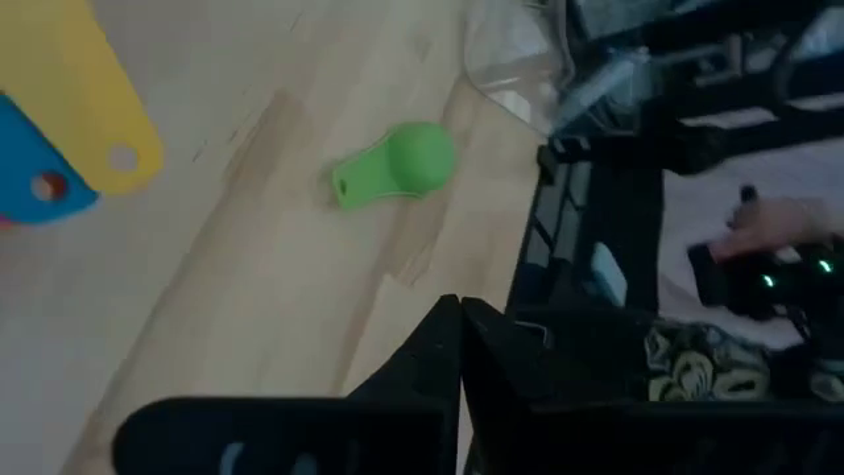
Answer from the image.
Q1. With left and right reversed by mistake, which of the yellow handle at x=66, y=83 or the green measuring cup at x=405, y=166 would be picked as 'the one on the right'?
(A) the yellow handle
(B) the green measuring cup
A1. A

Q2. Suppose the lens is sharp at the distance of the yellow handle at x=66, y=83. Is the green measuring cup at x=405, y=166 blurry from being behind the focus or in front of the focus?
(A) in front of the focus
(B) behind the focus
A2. B

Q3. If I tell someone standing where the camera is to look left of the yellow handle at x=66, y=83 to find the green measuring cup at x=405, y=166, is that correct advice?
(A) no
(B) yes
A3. A

